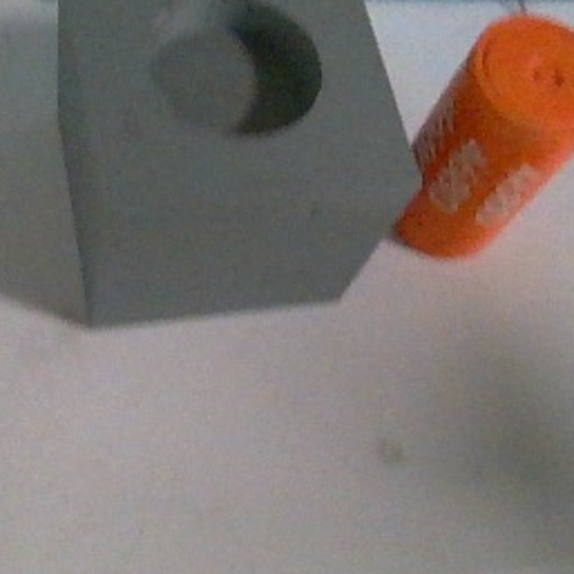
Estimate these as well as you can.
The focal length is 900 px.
Determine the length of the orange cylinder at (530, 92). Reply in plain English.
The real-world length of the orange cylinder at (530, 92) comes to approximately 8.7 cm.
Width of the orange cylinder at (530, 92) please. Reply in plain English.
The orange cylinder at (530, 92) has a width of 4.2 cm.
please estimate depth for the orange cylinder at (530, 92)
Reply in plain English.
The range from the camera to the orange cylinder at (530, 92) is 26.3 cm.
